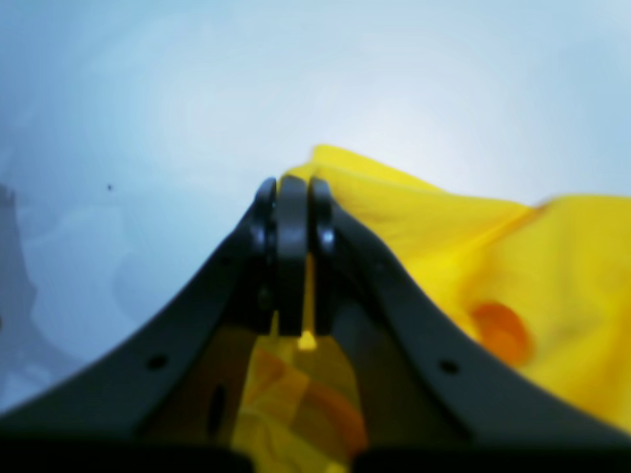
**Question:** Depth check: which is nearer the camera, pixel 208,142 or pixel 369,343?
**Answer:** Pixel 369,343

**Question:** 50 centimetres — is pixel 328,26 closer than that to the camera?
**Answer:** Yes

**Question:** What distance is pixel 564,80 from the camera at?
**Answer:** 21.8 centimetres

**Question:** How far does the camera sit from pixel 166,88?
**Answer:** 20.8 centimetres

